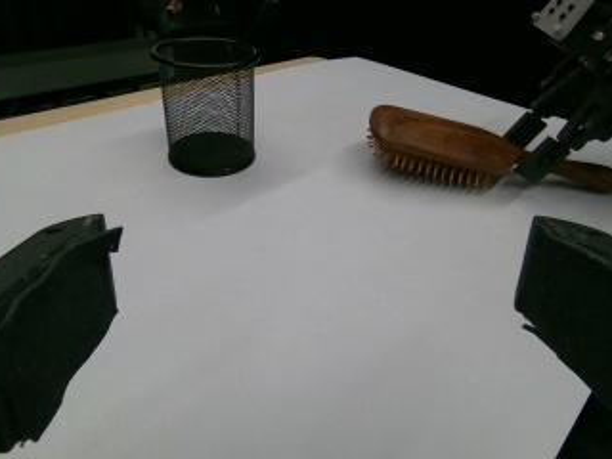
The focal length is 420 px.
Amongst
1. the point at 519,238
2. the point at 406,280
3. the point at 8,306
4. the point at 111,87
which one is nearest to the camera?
the point at 8,306

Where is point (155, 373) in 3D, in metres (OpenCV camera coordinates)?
(-0.078, 0.074, 0.210)

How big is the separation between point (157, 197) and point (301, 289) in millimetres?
153

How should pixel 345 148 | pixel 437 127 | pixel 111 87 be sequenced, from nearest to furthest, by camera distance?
1. pixel 437 127
2. pixel 345 148
3. pixel 111 87

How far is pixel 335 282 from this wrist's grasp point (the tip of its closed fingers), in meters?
0.169

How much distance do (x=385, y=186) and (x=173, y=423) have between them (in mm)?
266

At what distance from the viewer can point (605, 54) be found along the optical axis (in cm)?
31.7

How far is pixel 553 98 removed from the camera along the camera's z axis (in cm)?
38.0

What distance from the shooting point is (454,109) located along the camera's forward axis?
553 mm

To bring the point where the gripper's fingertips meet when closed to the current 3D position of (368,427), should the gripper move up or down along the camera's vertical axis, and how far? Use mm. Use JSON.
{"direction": "down", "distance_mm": 92}

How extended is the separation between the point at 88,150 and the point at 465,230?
13.84 inches

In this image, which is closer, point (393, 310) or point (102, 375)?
point (102, 375)

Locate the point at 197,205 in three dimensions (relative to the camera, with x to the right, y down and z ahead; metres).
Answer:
(-0.088, -0.019, 0.334)

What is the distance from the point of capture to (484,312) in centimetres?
26.5

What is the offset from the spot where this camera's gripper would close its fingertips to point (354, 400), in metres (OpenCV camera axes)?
(0.019, 0.084, 0.097)

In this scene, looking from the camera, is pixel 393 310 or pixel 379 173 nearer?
pixel 393 310

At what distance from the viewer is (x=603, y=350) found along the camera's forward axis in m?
0.076

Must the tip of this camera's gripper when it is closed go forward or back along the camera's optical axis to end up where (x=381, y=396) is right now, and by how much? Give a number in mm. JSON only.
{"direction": "forward", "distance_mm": 100}

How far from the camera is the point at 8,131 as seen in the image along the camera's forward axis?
0.454 metres

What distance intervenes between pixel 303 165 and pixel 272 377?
0.764 feet

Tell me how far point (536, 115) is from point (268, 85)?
1.106 feet

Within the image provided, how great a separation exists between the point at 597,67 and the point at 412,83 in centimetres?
33.1

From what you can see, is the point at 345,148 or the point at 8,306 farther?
the point at 345,148

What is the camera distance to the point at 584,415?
0.696 feet

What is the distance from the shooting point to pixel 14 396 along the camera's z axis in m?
0.060

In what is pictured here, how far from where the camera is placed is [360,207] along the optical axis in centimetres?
35.1

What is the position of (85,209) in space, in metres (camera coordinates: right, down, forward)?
(-0.174, -0.016, 0.319)
